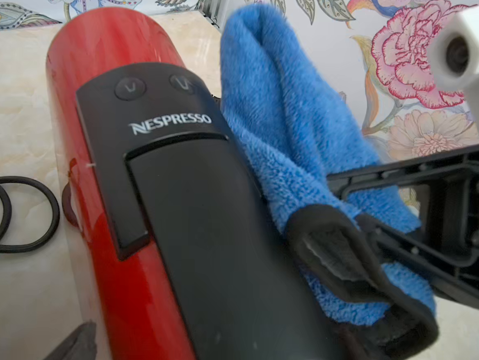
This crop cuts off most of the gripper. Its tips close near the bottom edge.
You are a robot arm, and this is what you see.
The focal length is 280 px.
**Before grasping the blue cloth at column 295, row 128, what lateral and vertical alignment move is needed?**
Right by 1.4 inches / up by 2.0 inches

**Looking down the gripper's axis, how far ahead of the tips is the blue cloth?**
2.5 inches

